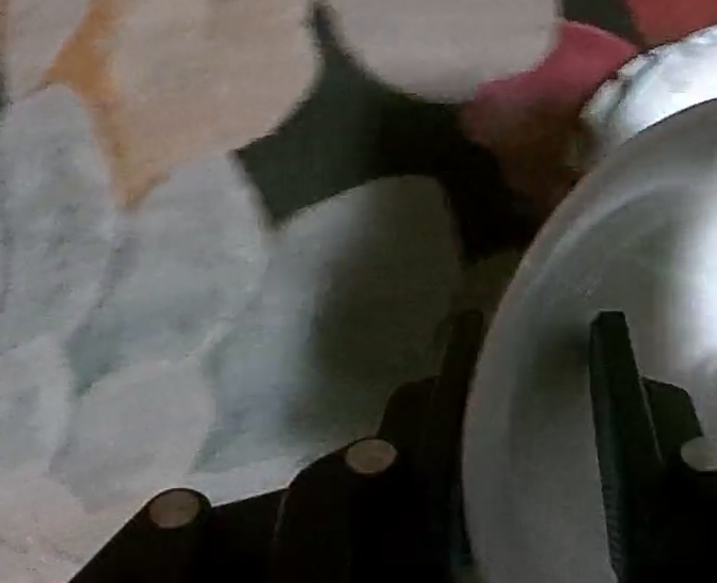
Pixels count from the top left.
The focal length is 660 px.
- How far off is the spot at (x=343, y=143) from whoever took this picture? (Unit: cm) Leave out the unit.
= 25.0
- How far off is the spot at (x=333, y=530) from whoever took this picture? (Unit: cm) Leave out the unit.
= 7.6
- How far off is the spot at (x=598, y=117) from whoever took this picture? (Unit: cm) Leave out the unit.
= 22.5
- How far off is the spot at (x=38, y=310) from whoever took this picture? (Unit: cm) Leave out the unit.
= 23.5
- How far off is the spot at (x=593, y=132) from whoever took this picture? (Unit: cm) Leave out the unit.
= 22.3
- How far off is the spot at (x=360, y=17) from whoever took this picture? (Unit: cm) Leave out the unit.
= 25.5
